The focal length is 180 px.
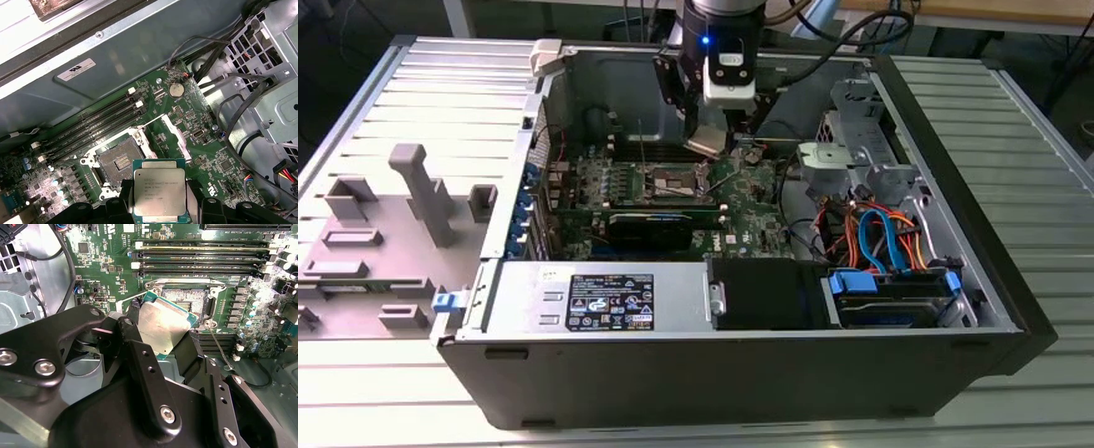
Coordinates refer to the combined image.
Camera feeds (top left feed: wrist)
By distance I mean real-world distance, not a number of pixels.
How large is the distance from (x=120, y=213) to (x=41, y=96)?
123mm

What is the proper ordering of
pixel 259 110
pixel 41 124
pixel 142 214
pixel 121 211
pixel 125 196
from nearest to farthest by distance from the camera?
pixel 121 211 < pixel 125 196 < pixel 142 214 < pixel 259 110 < pixel 41 124

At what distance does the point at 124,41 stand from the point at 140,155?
0.155 meters

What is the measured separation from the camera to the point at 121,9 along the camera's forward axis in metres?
0.111

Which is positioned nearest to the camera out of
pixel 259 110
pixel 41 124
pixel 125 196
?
pixel 125 196

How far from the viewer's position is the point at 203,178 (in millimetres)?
250

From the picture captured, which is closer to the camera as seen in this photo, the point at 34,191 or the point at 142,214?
the point at 142,214

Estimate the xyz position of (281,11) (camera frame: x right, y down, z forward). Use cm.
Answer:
(13.3, -10.3, 18.3)

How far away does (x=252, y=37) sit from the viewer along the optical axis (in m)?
0.204

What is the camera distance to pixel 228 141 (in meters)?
0.238

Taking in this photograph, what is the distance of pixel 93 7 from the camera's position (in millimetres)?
286

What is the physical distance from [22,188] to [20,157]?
4.2 centimetres

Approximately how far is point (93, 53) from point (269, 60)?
184mm

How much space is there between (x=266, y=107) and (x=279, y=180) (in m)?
0.119

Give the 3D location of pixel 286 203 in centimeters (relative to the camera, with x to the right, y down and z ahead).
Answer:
(18.7, 12.2, 24.8)

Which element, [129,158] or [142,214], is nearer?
[142,214]

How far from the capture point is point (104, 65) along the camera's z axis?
169 mm

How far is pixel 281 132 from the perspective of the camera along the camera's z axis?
171mm

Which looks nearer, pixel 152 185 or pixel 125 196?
pixel 125 196

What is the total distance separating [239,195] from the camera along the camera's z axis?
247mm

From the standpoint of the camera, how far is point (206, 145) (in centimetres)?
25.3

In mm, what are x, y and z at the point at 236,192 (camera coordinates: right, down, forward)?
(119, 105, 248)

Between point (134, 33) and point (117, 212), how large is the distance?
12.1 cm
